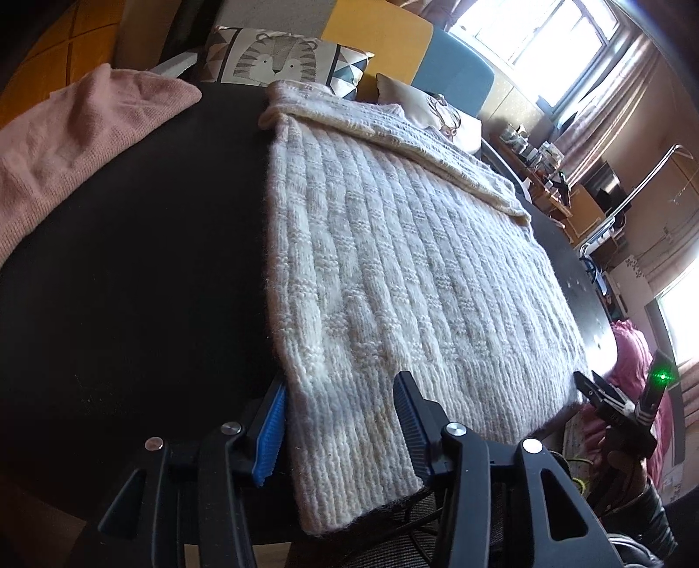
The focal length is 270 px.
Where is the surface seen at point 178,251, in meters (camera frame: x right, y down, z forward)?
(-0.105, -0.034, 0.143)

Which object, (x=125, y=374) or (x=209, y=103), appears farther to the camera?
(x=209, y=103)

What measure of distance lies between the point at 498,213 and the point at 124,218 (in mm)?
456

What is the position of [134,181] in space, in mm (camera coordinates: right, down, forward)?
(-174, -103, 153)

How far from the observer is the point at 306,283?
0.147 metres

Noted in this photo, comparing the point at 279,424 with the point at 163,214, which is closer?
the point at 279,424

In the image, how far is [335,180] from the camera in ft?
0.673

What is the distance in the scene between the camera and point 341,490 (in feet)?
0.333

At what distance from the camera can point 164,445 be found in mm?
62

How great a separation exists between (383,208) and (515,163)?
1.427 metres

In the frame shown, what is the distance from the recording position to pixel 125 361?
0.102m

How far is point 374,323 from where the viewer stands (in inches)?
5.93

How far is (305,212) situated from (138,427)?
0.164 m

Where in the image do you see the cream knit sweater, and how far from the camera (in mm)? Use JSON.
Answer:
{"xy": [406, 271], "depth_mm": 184}

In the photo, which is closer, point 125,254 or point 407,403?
point 407,403

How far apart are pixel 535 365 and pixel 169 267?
29.2cm

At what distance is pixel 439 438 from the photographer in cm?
7.5

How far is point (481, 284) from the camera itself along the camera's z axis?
214 millimetres
